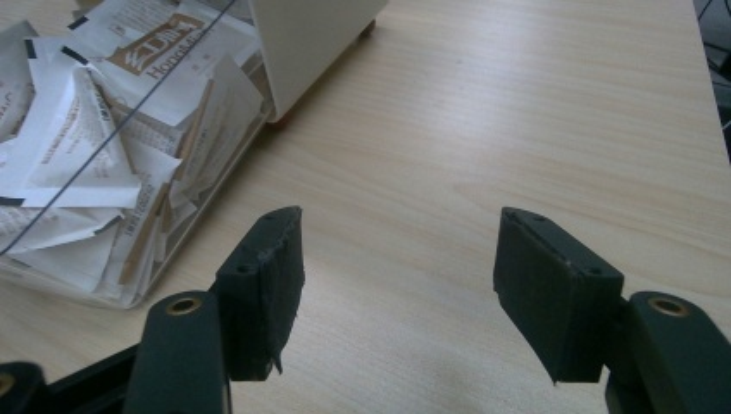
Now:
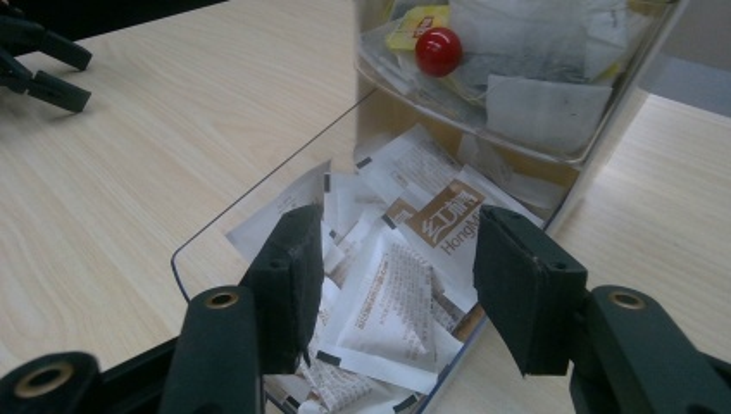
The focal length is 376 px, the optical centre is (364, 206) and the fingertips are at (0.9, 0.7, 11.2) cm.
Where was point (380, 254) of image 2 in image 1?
[72, 91]
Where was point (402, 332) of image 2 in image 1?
[90, 153]
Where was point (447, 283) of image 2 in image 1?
[154, 105]
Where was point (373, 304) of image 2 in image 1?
[62, 139]
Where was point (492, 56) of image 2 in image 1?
out of view
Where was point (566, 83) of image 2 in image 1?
out of view
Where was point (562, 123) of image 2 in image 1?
out of view
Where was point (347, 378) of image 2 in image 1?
[29, 214]
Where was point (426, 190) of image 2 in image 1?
[143, 31]
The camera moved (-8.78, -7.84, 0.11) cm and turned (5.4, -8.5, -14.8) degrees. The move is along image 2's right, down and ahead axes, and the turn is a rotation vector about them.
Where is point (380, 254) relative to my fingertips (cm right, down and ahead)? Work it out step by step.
Same point in image 1: (72, 91)
Lens distortion: small
Corrected for the turn = (72, 91) rotated by (-5.4, 8.5, 14.8) degrees = (188, 81)
Shift in x = 188 - 380 = -192 px
Pixels from centre = 188 - 364 = -176 px
Depth = (focal length * move right - pixels from centre * move ahead) / shift = (376 * (-8.78) - (-176) * 0.11) / (-192) = (-3301.28 - (-19.36)) / (-192) = -3281.92 / (-192) = 17.1 cm
Right of the camera = (x - centre x) * depth / focal length = (380 - 364) * 17.1 / 376 = 0.7 cm
Down from the camera = (y - centre y) * depth / focal length = (254 - 206) * 17.1 / 376 = 2.2 cm
Offset = (right, down, depth) - fingertips = (0.7, 2.2, 17.1) - (0.9, 0.7, 11.2) = (-0.2, 1.5, 5.9) cm
If I closed now, would that point be between the fingertips? no
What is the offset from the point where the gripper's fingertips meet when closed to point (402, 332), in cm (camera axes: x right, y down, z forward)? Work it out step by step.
Same point in image 1: (90, 153)
Lens distortion: small
Corrected for the turn = (90, 153) rotated by (-5.4, 8.5, 14.8) degrees = (186, 137)
Shift in x = 186 - 402 = -216 px
Pixels from centre = 186 - 364 = -178 px
Depth = (focal length * move right - pixels from centre * move ahead) / shift = (376 * (-8.78) - (-178) * 0.11) / (-216) = (-3301.28 - (-19.58)) / (-216) = -3281.7 / (-216) = 15.2 cm
Right of the camera = (x - centre x) * depth / focal length = (402 - 364) * 15.2 / 376 = 1.5 cm
Down from the camera = (y - centre y) * depth / focal length = (332 - 206) * 15.2 / 376 = 5.1 cm
Offset = (right, down, depth) - fingertips = (1.5, 5.1, 15.2) - (0.9, 0.7, 11.2) = (0.6, 4.4, 4.0) cm
If I closed now, would that point be between the fingertips? no
